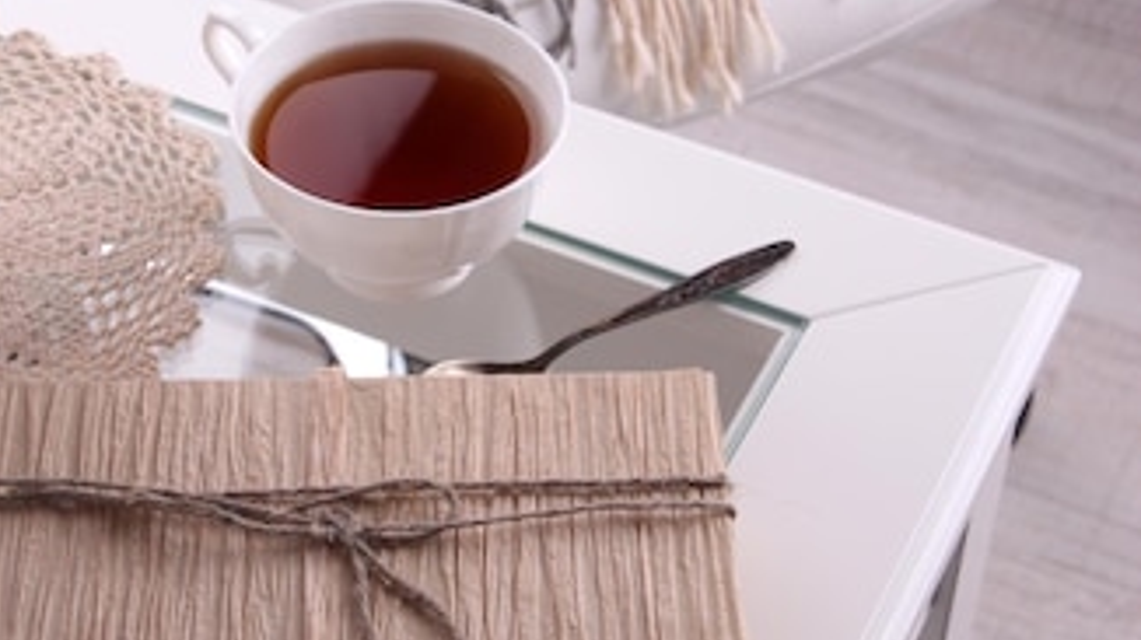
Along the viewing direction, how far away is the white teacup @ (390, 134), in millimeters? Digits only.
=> 1279
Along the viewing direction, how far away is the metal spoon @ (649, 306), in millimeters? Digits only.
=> 1272
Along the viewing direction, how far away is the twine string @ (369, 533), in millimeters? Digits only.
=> 1153
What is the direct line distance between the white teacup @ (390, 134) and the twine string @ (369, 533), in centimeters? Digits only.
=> 16.9
